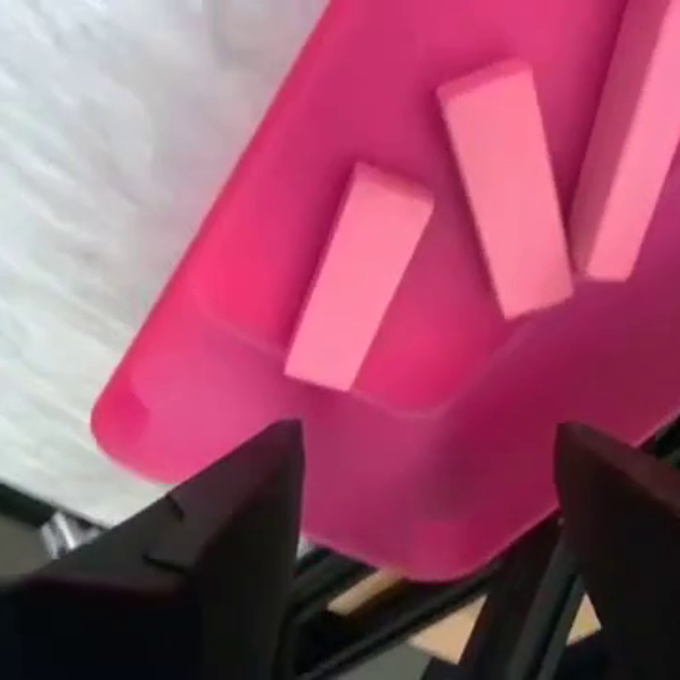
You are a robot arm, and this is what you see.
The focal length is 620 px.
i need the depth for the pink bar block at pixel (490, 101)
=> 162 millimeters
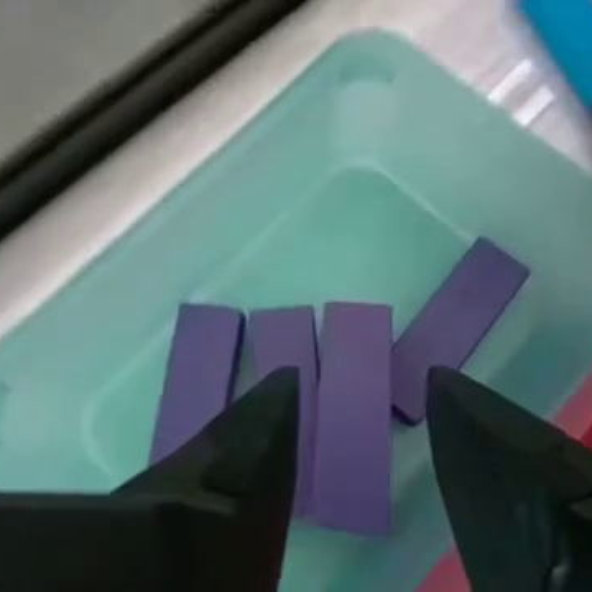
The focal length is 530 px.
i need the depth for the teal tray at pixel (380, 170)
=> 235 millimeters
